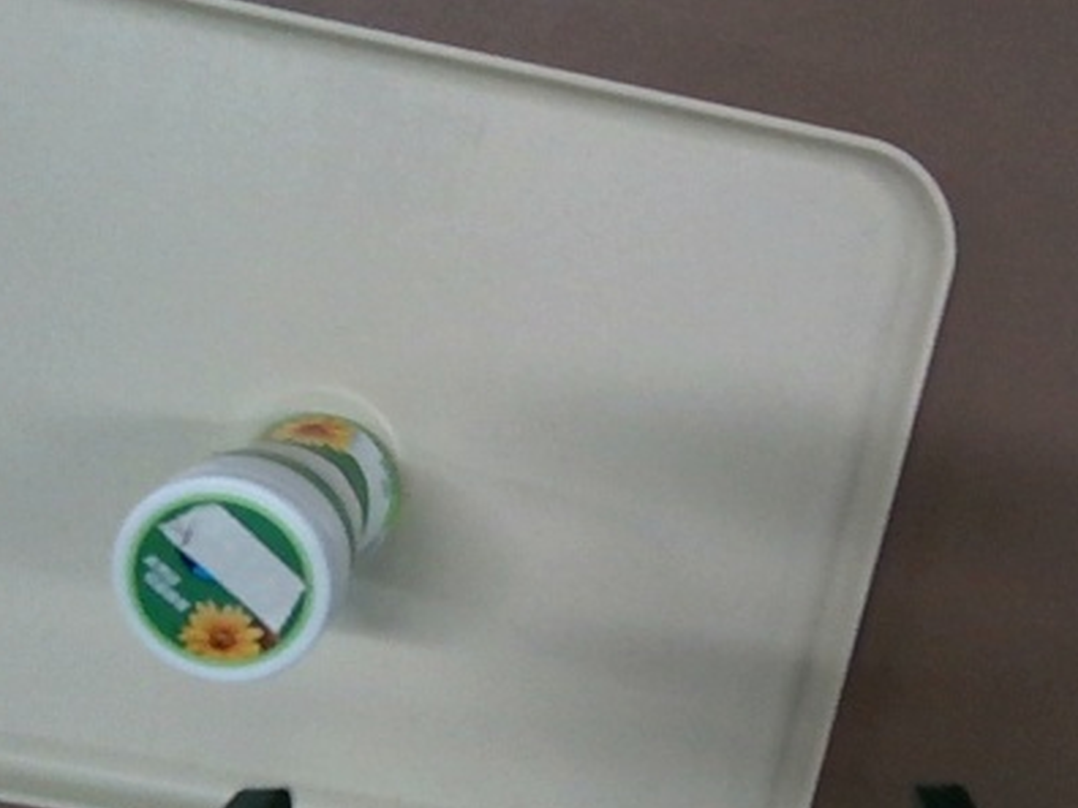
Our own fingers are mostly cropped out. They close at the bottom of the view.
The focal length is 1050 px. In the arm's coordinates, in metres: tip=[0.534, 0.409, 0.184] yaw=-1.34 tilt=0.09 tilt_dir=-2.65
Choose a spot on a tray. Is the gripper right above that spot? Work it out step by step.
Tray: pixel (121, 221)
Spot straight below the gripper: (633, 475)
Gap right in the picture: about -0.155 m
Gap up in the picture: about 0.085 m
Picture right, in the arm's axes = (cos(yaw), sin(yaw)) = (cos(-1.34), sin(-1.34)) = (0.229, -0.973)
Picture up, in the arm's axes = (-sin(yaw), cos(yaw)) = (0.973, 0.229)
Move = gap right * picture right + gap up * picture up = -0.155 * (0.229, -0.973) + 0.085 * (0.973, 0.229) = (0.047, 0.170) m
Goal = tip + move = (0.534, 0.409) + (0.047, 0.170) = (0.581, 0.579) m
Length of the move = sqrt(0.047^2 + 0.170^2) = 0.176 m
Lined up (within 0.02 m)? 0.176 >= 0.02, so no
